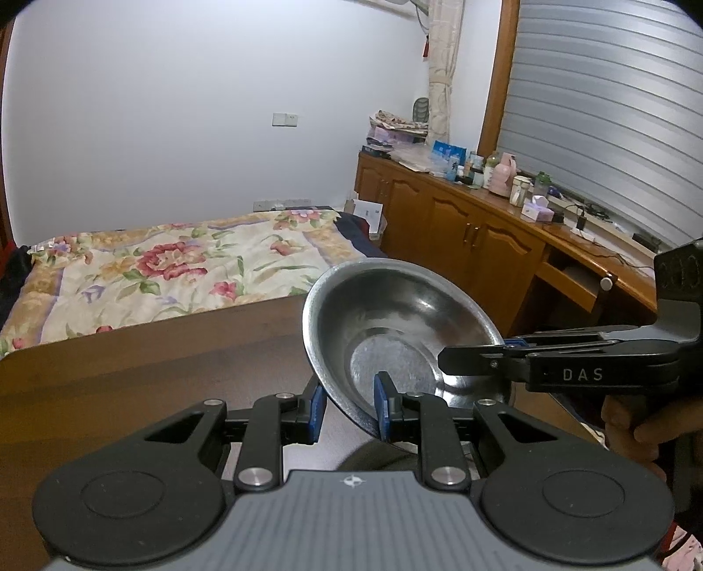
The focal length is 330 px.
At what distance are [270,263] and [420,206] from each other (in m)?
1.05

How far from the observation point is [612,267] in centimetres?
99.4

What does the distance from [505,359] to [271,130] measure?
214.0 cm

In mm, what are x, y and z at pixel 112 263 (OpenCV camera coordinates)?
(-874, -149, 926)

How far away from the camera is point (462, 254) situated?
1.58 meters

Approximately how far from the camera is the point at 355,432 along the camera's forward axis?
28.5cm

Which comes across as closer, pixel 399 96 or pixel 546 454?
pixel 546 454

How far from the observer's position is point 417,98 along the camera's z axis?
214.1 centimetres

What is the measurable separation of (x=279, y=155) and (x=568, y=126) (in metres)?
1.80

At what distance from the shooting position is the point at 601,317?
604 millimetres

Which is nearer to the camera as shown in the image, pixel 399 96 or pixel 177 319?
pixel 177 319

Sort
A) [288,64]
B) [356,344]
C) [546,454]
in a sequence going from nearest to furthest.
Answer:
[546,454] → [356,344] → [288,64]

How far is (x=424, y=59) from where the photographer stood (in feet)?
6.32

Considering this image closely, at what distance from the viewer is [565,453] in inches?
2.35

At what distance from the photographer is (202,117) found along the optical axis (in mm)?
1584

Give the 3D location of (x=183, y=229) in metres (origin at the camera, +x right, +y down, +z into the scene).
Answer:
(-0.726, -0.319, 1.218)

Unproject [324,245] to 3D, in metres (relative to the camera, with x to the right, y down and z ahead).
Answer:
(-0.124, -0.233, 1.268)

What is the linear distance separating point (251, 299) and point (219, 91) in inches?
59.69

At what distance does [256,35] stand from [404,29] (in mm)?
1105

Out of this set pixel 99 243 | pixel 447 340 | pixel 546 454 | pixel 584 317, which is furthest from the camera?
pixel 584 317

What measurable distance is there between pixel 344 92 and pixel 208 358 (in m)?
2.20

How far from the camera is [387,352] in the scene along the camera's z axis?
0.20 metres

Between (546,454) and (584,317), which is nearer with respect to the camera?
(546,454)
